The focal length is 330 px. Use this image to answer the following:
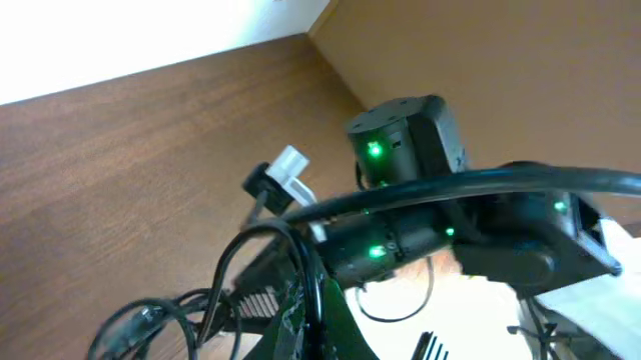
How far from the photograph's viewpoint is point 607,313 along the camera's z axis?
20.7 cm

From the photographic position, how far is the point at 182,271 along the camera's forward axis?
0.466 metres

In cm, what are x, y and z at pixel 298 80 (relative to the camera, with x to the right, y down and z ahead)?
(-5.5, -24.9, 80.7)

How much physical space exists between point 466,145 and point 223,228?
1.990ft

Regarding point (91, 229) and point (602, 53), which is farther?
point (602, 53)

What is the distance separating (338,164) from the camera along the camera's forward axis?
2.478 feet

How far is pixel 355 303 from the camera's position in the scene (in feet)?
2.032

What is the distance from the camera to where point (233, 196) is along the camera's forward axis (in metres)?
0.565

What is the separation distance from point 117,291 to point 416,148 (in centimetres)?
41.2

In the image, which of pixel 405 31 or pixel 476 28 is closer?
pixel 476 28

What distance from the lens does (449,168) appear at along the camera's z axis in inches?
8.17

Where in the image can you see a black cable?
[315, 291]

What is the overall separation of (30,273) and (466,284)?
870mm

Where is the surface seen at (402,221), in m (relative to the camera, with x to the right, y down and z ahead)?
(0.059, 0.030, 0.237)

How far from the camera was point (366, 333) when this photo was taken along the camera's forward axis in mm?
601

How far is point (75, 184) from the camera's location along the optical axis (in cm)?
43.6

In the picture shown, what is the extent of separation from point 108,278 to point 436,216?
410 mm

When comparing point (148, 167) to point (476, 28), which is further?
point (476, 28)
